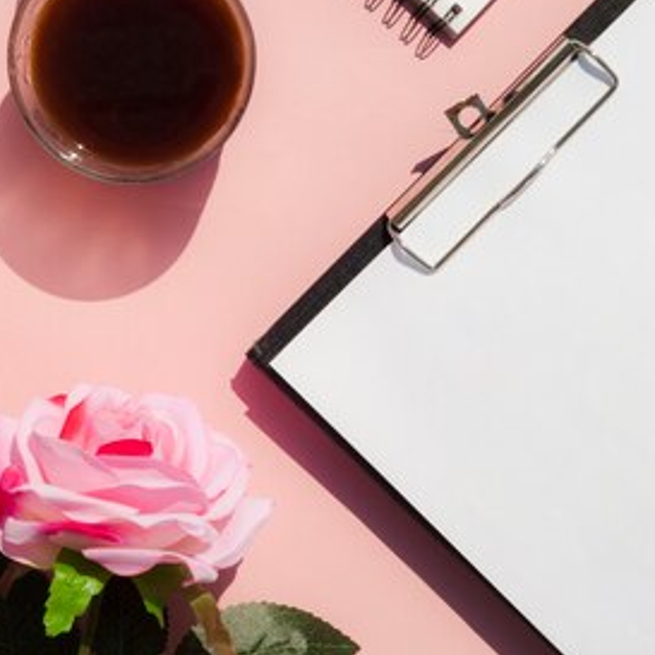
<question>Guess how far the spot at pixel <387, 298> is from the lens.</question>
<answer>Depth: 0.693 m.</answer>
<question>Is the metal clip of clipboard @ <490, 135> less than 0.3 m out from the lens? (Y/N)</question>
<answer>N</answer>
